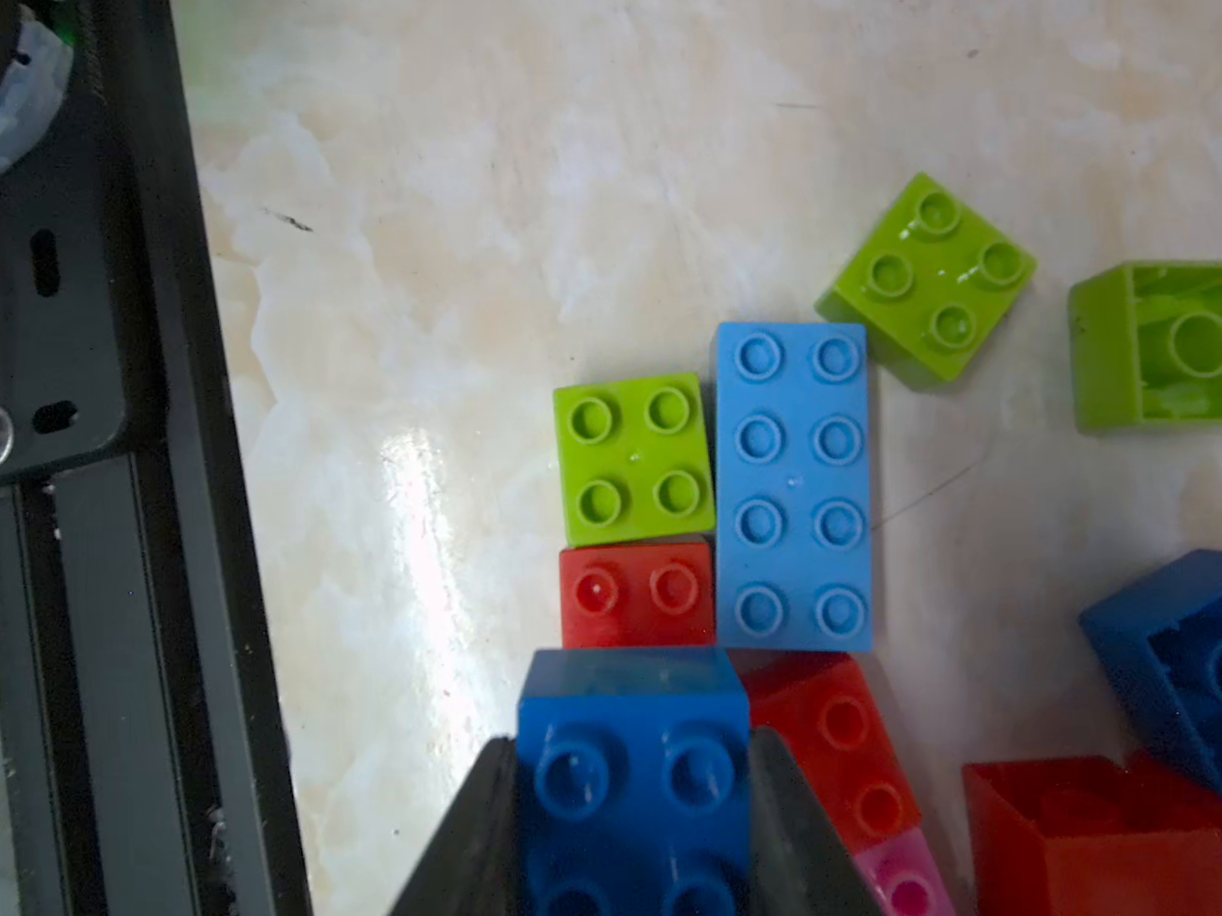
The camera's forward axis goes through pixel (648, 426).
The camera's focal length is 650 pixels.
> Give me the signed offset of the lime bricks from the camera along each of the axes x right, y down, z forward, in inches.
(2.4, -1.0, 5.5)
